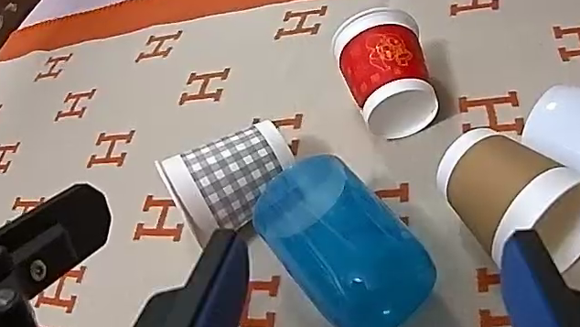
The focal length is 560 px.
The brown paper cup at (x=501, y=190) is where the red paper cup at (x=380, y=53) has to end up. Which way does it move, left or right?
right
Quick check: is the red paper cup at (x=380, y=53) less than 9cm wide? (Y/N)
Y
Given the brown paper cup at (x=501, y=190), is the red paper cup at (x=380, y=53) down or up from it in the picture?
up
